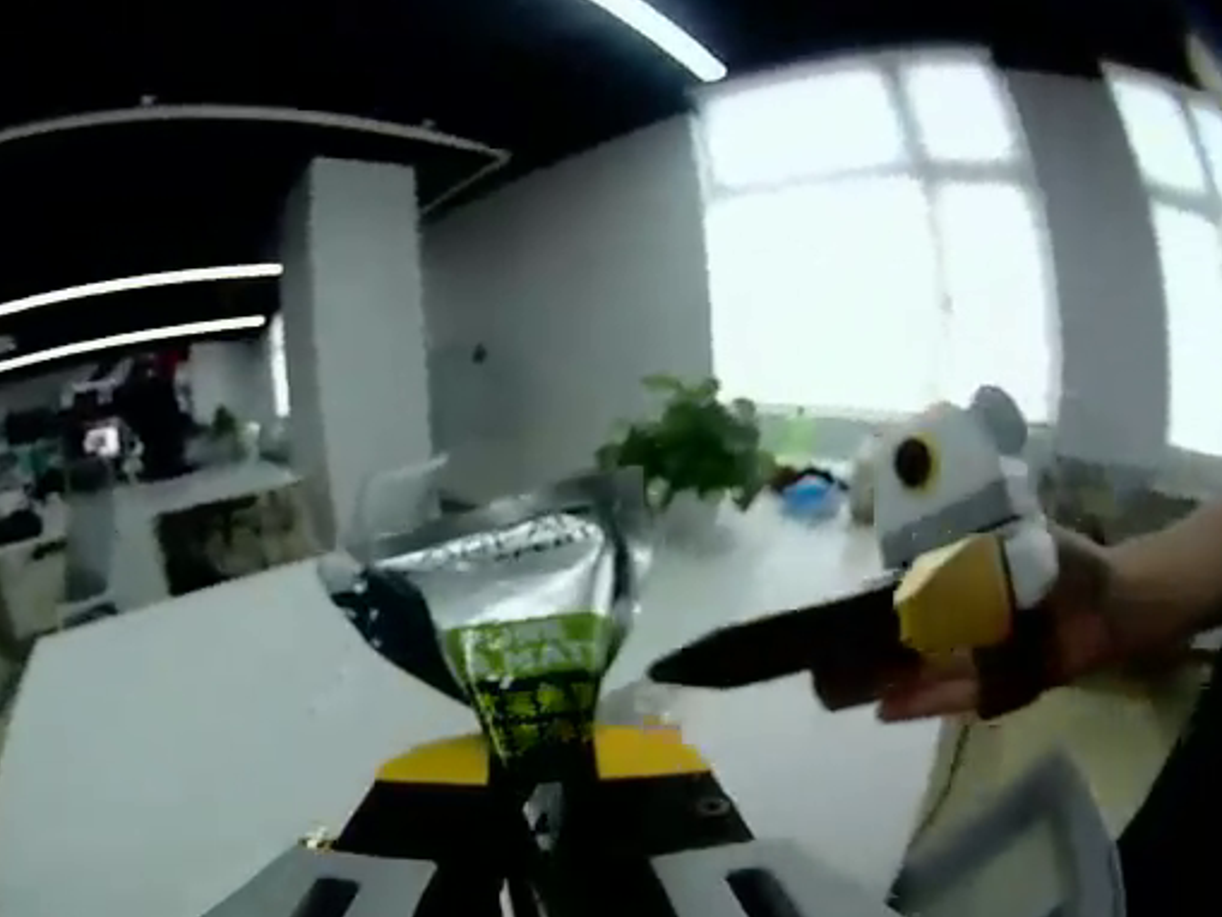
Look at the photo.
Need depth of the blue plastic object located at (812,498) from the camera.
around 1.140 m

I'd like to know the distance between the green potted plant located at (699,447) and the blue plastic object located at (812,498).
around 0.402 m

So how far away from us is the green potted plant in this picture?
around 0.985 m

